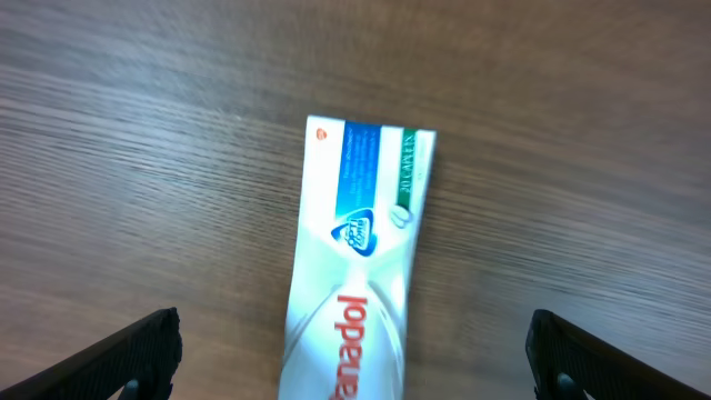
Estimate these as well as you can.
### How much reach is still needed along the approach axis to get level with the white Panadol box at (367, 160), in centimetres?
6.3 cm

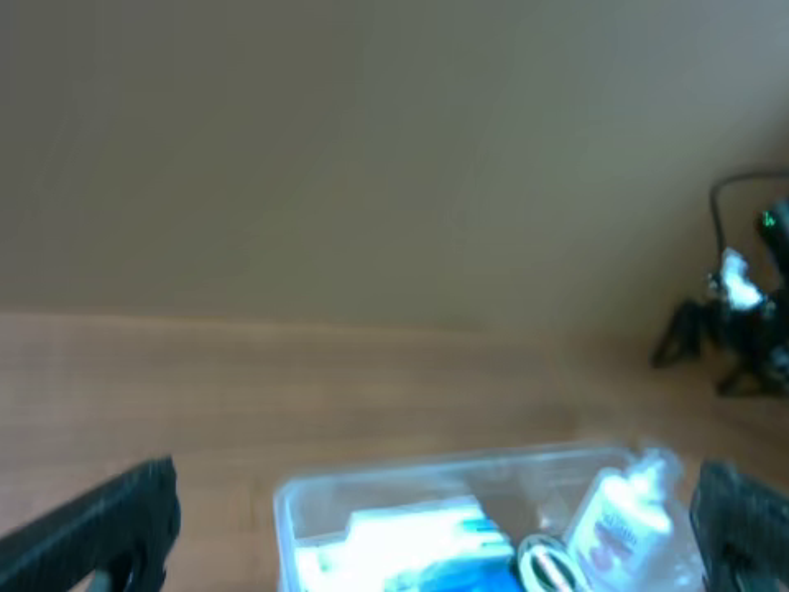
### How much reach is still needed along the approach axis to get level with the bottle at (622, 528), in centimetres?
21.7 cm

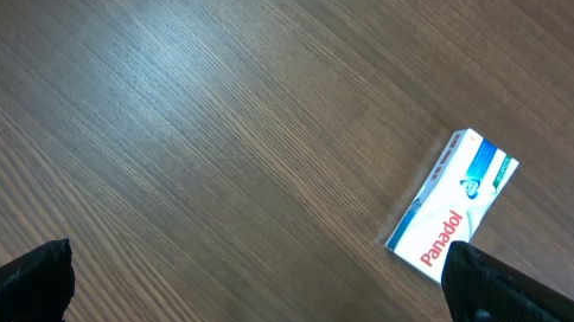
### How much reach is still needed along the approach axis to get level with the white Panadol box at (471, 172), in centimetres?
19.0 cm

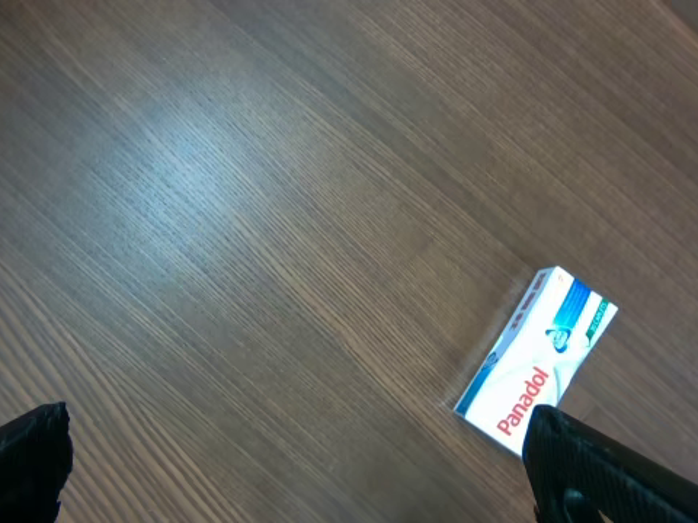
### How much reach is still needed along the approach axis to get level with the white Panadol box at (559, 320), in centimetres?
19.0 cm

